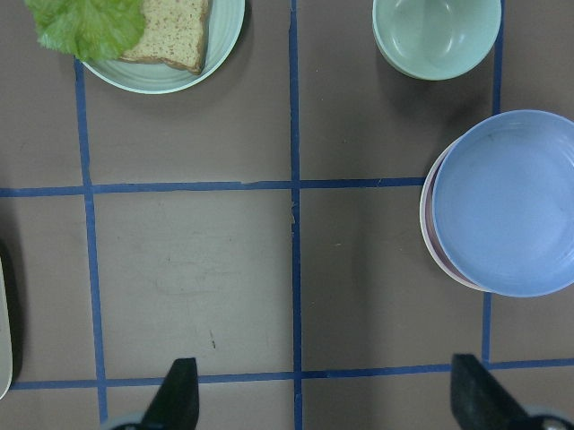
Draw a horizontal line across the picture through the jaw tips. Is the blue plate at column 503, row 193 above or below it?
above
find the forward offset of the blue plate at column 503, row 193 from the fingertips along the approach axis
about 35.1 centimeters
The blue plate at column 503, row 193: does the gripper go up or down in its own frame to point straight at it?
up
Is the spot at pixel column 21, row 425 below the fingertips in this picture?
yes
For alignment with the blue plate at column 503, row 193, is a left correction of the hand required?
no
